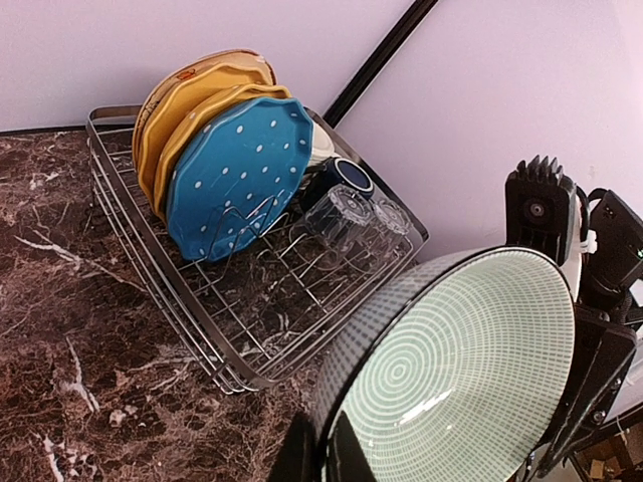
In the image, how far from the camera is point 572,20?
0.45 meters

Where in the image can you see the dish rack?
(171, 291)

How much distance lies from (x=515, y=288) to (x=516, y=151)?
2.066 feet

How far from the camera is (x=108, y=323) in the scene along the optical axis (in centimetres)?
27.7

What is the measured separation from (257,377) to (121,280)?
189 mm

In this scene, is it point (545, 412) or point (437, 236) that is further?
point (437, 236)

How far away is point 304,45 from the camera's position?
580 mm

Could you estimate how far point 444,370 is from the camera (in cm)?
13.1

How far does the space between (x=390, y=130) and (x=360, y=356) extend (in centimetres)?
77.0

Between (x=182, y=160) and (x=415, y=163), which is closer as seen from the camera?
(x=182, y=160)

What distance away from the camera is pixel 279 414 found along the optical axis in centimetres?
32.0

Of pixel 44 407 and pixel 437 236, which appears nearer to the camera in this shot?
pixel 44 407

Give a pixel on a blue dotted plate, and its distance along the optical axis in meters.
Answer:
(236,176), 0.344 meters

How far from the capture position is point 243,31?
0.47 meters

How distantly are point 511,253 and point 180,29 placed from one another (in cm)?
50.2

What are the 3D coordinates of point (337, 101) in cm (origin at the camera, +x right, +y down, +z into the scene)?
(5.8, -34.6, 80.2)

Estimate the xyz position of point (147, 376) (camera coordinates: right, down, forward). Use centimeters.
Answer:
(-14.9, 12.0, 27.0)

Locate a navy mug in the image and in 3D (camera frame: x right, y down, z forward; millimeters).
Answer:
[342, 176], at (40, -93, 479)

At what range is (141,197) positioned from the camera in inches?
15.31

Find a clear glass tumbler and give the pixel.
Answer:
(342, 216)

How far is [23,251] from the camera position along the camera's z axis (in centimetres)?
25.7
